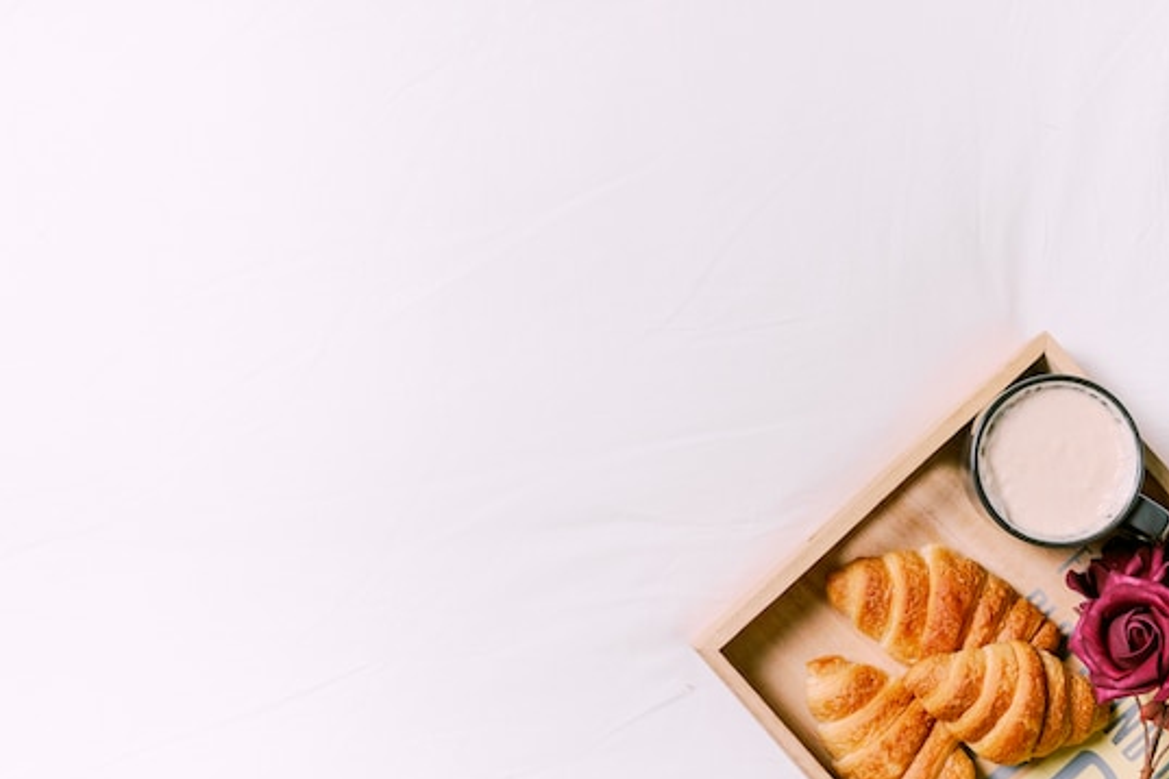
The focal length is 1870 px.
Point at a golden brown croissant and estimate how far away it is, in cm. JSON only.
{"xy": [934, 603], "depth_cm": 90.7}
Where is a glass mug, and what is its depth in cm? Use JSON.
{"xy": [1063, 464], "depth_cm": 89.6}
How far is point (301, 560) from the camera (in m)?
0.95
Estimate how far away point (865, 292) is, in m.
0.95
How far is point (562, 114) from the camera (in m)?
0.94
